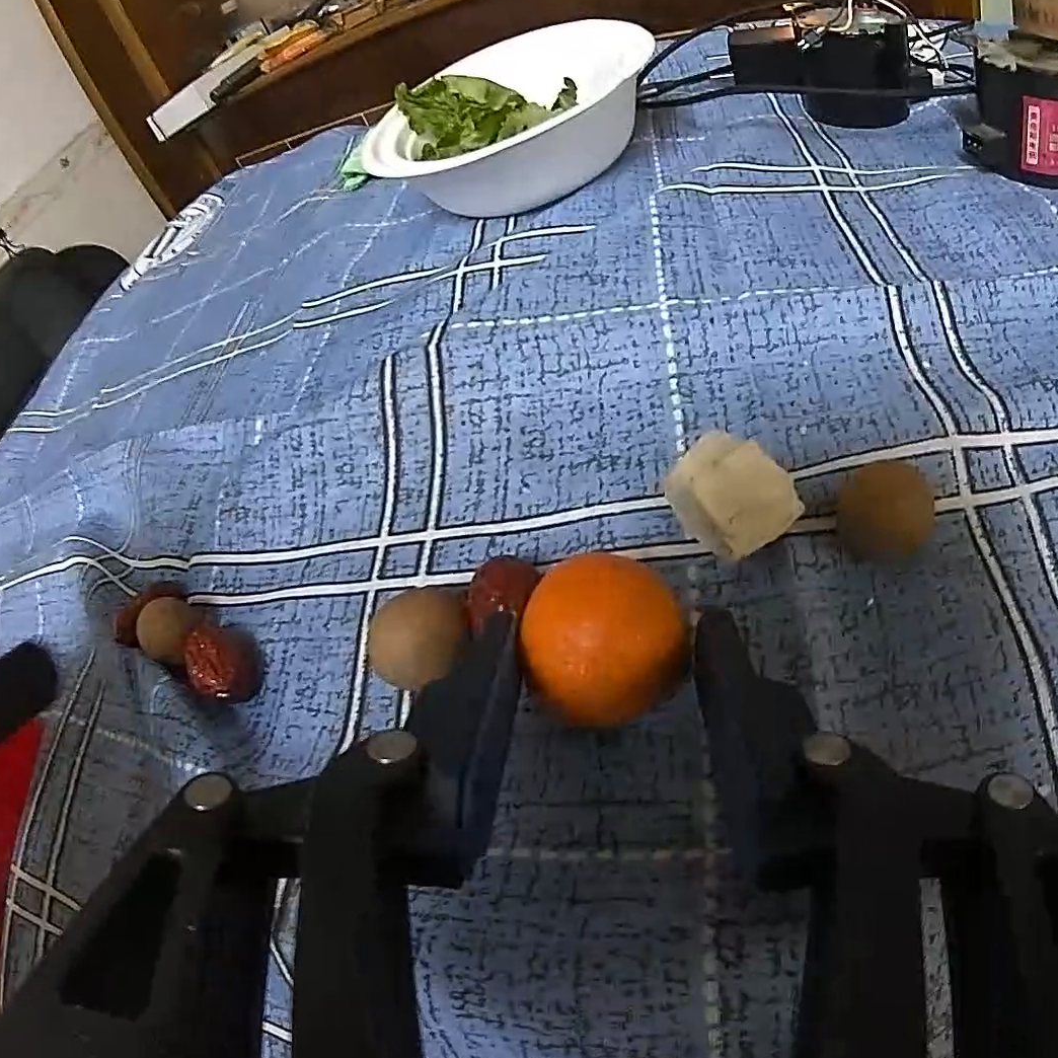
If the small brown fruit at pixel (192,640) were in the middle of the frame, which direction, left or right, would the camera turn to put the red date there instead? right
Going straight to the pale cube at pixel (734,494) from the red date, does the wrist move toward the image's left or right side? right
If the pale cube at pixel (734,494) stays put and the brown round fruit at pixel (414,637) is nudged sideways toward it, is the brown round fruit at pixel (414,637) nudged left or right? right
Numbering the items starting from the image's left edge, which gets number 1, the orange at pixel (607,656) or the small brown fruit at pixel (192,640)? the small brown fruit
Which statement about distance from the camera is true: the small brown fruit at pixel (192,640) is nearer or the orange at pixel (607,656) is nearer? the orange is nearer
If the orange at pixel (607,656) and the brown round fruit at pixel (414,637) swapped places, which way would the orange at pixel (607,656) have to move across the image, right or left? left
